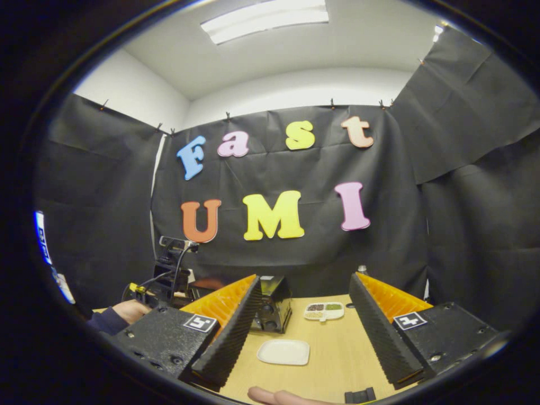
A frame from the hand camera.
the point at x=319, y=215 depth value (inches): 39
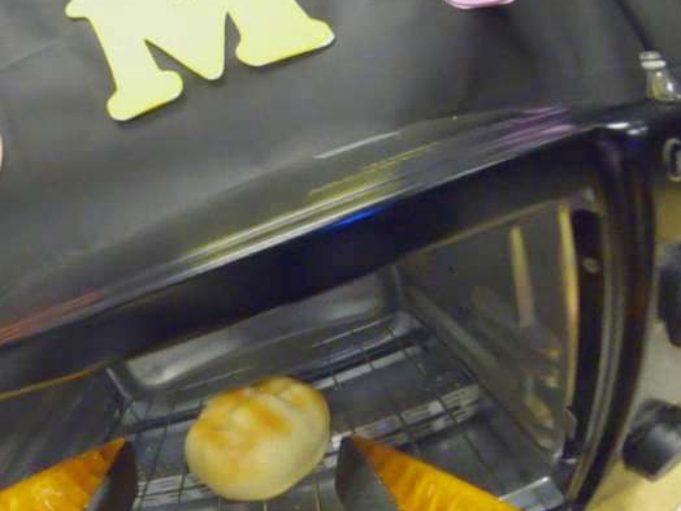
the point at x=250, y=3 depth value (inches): 20
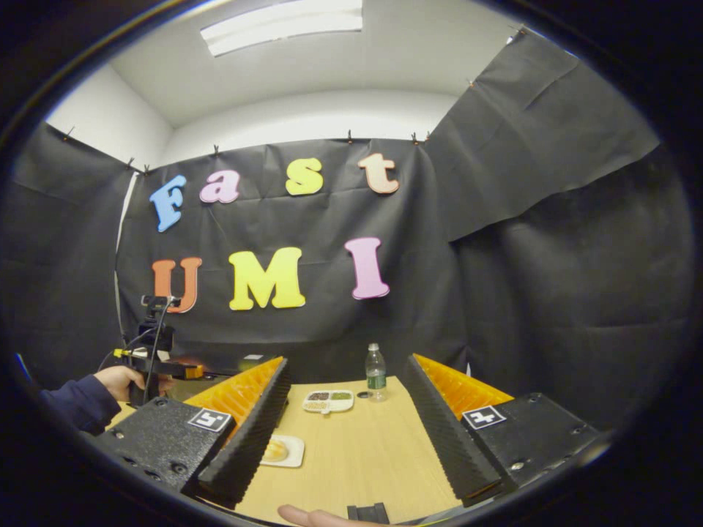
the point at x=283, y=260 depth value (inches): 41
